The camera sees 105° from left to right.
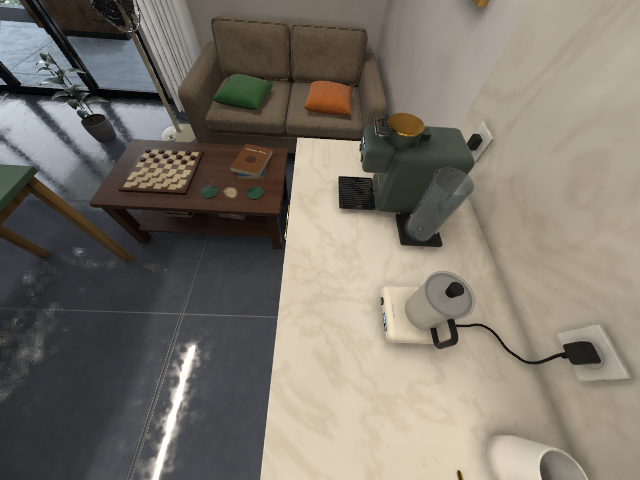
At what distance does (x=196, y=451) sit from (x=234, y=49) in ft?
8.337

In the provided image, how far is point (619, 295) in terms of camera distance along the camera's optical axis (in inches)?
15.93

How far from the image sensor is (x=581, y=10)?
1.588ft

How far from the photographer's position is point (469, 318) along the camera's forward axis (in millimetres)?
593

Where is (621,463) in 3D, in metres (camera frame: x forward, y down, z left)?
(0.392, 0.360, -0.485)

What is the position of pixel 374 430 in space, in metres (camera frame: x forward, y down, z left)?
(0.466, 0.364, -0.104)

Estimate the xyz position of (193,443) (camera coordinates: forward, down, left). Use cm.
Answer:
(112.4, 93.8, 58.3)

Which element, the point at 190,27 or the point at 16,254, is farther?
the point at 190,27

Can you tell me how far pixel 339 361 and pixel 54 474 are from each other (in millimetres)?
1486

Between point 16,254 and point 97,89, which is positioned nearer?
point 16,254

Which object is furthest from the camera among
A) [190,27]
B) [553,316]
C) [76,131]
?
[76,131]

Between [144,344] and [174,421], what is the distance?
0.430 meters

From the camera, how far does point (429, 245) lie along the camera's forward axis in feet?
2.234

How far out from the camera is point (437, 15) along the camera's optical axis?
3.602ft

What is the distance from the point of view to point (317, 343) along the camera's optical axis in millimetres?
543

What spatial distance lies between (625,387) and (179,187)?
1.662 metres

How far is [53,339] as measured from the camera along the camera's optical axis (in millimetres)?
1317

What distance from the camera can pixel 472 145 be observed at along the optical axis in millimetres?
750

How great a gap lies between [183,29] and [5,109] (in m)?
2.048

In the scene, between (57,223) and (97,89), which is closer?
(57,223)

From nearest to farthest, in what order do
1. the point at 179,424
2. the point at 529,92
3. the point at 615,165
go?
the point at 615,165 < the point at 529,92 < the point at 179,424

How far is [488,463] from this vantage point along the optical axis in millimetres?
446

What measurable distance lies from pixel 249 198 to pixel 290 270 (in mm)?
850
